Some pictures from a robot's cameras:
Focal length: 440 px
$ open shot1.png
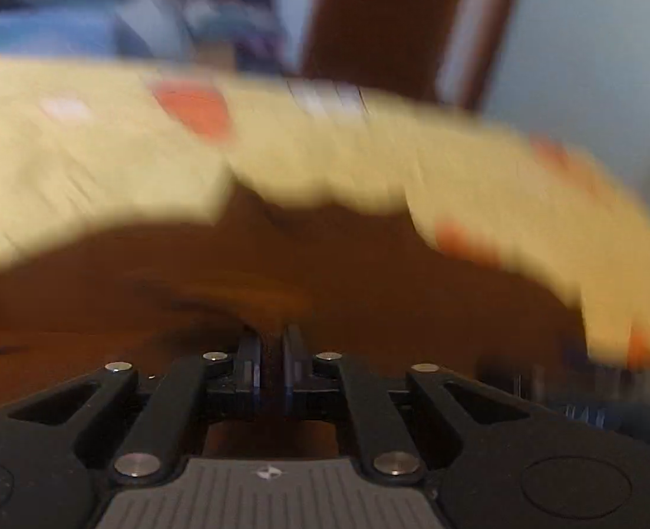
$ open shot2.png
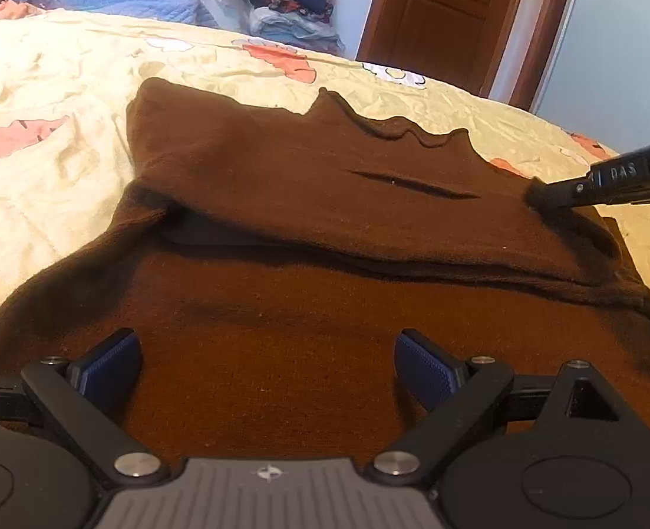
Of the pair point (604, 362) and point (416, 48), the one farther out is point (416, 48).
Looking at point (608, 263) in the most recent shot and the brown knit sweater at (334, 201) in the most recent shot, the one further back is point (608, 263) in the most recent shot.
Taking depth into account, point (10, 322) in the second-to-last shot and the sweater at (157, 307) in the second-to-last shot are 8 cm apart.
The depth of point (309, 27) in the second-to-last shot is 209 cm.
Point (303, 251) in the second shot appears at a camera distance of 21 cm.
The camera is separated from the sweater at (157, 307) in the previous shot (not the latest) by 23 cm.
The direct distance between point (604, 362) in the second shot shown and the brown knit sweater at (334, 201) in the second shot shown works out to 18 cm.
